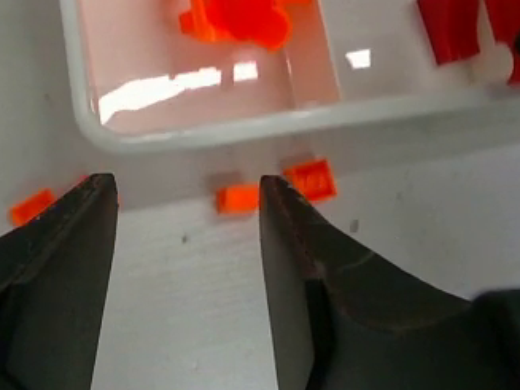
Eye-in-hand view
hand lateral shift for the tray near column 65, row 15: Left: 0.038 m
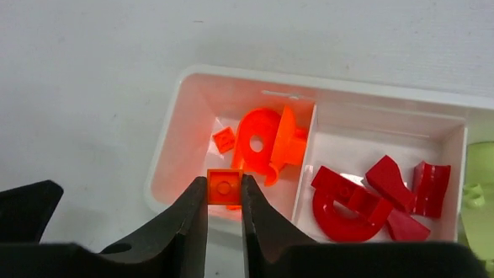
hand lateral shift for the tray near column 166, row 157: Left: 0.040 m
